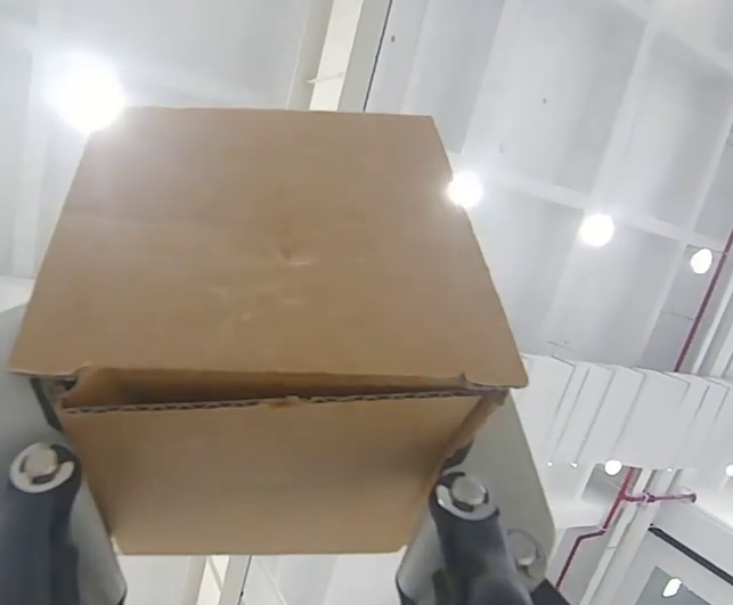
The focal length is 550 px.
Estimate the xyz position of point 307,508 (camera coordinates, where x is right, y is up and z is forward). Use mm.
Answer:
(-12, -44, 114)

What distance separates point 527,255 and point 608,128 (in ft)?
5.154

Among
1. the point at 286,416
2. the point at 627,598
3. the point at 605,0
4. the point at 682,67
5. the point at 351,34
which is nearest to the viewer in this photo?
the point at 286,416

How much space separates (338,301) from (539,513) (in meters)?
0.051

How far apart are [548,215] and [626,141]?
117.3 centimetres

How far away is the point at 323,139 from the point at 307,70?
5.320 metres

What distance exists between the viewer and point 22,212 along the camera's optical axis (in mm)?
3281

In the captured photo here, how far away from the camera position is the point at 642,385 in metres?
7.171

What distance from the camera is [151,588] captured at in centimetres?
409.7

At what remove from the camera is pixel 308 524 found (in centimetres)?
11.9

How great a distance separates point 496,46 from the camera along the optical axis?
18.793 feet

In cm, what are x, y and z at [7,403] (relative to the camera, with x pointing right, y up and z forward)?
(-5.9, -1.6, 7.9)

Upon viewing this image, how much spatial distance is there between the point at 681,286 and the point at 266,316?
862.2 cm

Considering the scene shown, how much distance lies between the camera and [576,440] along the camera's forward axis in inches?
280.40

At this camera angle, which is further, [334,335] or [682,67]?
[682,67]

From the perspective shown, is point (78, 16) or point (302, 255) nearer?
point (302, 255)

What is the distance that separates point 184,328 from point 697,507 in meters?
9.289

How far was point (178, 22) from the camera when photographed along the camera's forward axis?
4.302 m

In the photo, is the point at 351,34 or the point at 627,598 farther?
the point at 627,598

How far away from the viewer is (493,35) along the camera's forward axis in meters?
5.729

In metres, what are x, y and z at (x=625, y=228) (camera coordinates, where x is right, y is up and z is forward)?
(3.033, 0.861, 7.192)

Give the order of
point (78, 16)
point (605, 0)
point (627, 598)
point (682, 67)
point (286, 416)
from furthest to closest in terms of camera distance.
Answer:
point (627, 598) > point (682, 67) > point (605, 0) > point (78, 16) > point (286, 416)

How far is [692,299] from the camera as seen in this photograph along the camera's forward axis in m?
7.821
